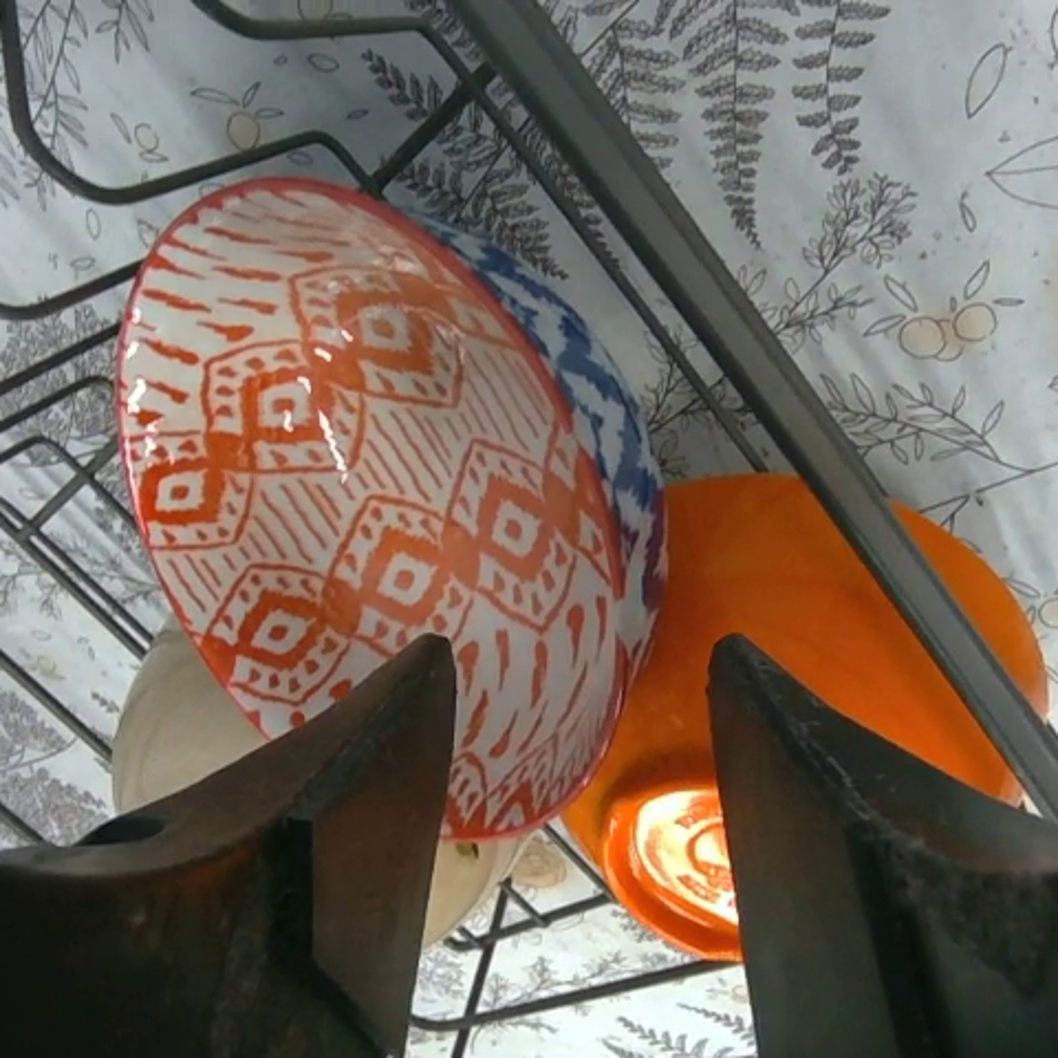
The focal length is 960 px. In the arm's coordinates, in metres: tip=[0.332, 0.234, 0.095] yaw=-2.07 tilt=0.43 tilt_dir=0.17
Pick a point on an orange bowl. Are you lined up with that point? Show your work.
Orange bowl: pixel (768, 578)
Spot straight below the gripper: (593, 631)
Offset right in the picture ≈ 0.025 m
Offset up in the picture ≈ -0.007 m (measured parallel to the ground, though from here the point appears above the landing spot)
Picture right, in the arm's axes = (cos(yaw), sin(yaw)) = (cos(-2.07), sin(-2.07)) = (-0.479, -0.878)
Picture up, in the arm's axes = (-sin(yaw), cos(yaw)) = (0.878, -0.479)
Move = offset right · picture right + offset up · picture up = 0.025 · (-0.479, -0.878) + (-0.007) · (0.878, -0.479) = (-0.018, -0.019) m
New position = tip + move = (0.332, 0.234) + (-0.018, -0.019) = (0.314, 0.215) m
Length of the move = √((-0.018)² + (-0.019)²) = 0.026 m
Lined up (within 0.02 m)? 0.026 ≥ 0.02, so no
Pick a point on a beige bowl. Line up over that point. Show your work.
Beige bowl: pixel (184, 732)
Spot straight below the gripper: (593, 631)
Offset right in the picture ≈ -0.099 m
Offset up in the picture ≈ -0.054 m
Picture right, in the arm's axes = (cos(yaw), sin(yaw)) = (cos(-2.07), sin(-2.07)) = (-0.479, -0.878)
Picture up, in the arm's axes = (-sin(yaw), cos(yaw)) = (0.878, -0.479)
Move = offset right · picture right + offset up · picture up = -0.099 · (-0.479, -0.878) + (-0.054) · (0.878, -0.479) = (0.000, 0.113) m
New position = tip + move = (0.332, 0.234) + (0.000, 0.113) = (0.332, 0.347) m
Length of the move = √(0.000² + 0.113²) = 0.113 m
Lined up before moving (within 0.02 m)? 0.113 ≥ 0.02, so no
